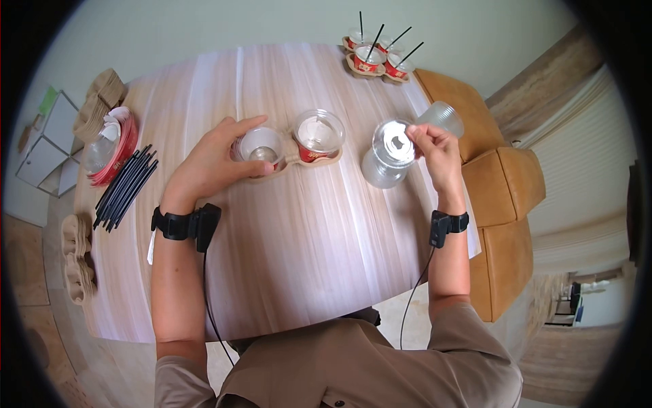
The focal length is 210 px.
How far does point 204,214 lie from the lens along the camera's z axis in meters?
0.253

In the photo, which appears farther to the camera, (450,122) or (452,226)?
(450,122)

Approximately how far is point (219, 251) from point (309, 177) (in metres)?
0.240

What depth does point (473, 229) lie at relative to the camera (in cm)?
51.3

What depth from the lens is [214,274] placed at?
0.349m

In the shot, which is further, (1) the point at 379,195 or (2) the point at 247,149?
(1) the point at 379,195

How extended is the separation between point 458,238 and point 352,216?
225mm

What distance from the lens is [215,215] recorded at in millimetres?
271

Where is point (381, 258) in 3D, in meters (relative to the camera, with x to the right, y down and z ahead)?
(0.127, 0.101, 0.431)

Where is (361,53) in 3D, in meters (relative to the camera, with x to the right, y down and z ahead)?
(0.112, -0.451, 0.467)

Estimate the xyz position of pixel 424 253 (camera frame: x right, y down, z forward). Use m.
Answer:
(0.246, 0.102, 0.456)

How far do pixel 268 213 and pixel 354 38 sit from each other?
59.5 cm

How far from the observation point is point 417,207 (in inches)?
18.88

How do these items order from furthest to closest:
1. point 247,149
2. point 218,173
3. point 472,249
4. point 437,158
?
1. point 472,249
2. point 247,149
3. point 437,158
4. point 218,173

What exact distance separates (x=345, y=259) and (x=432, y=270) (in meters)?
0.191

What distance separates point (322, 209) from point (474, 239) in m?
0.471

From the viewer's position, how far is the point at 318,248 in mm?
412

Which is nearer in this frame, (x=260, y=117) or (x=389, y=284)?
(x=260, y=117)

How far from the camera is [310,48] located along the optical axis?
0.526 meters

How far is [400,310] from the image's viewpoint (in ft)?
3.563

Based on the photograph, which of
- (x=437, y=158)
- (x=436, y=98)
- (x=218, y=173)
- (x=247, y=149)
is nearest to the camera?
(x=218, y=173)

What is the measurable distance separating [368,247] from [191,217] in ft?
1.124

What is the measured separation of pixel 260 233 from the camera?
0.392 meters
